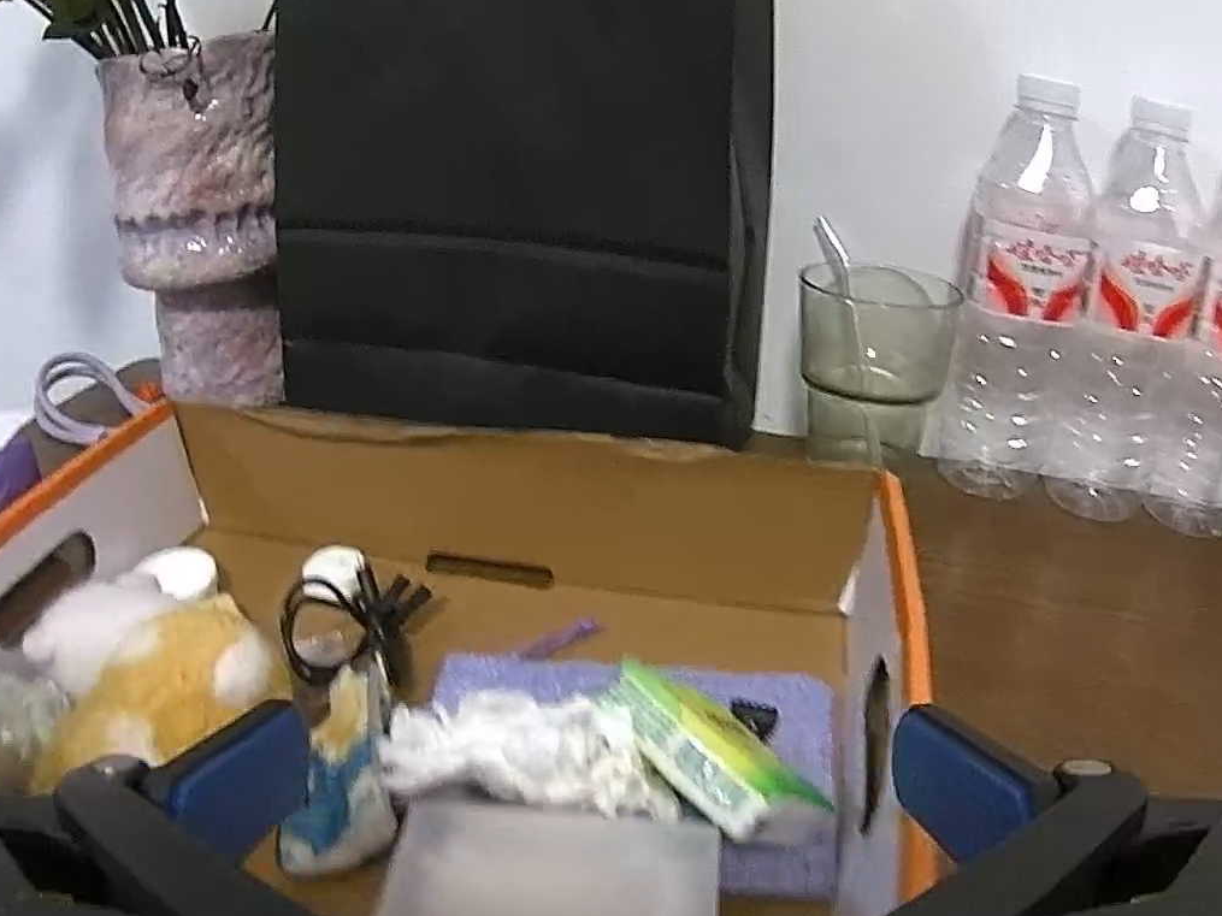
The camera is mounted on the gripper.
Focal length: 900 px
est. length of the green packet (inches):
3
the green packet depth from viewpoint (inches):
9
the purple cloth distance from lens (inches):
12
